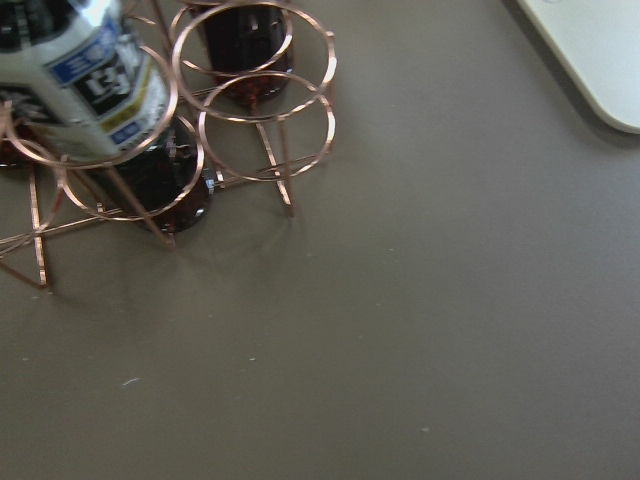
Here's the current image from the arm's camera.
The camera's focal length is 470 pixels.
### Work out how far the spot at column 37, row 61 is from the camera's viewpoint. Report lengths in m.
roughly 0.179 meters

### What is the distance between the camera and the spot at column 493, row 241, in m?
roughly 0.337 meters

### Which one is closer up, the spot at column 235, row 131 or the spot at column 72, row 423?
the spot at column 72, row 423

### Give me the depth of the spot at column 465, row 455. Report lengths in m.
roughly 0.280 meters

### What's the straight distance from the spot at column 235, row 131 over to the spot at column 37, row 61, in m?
roughly 0.197 meters

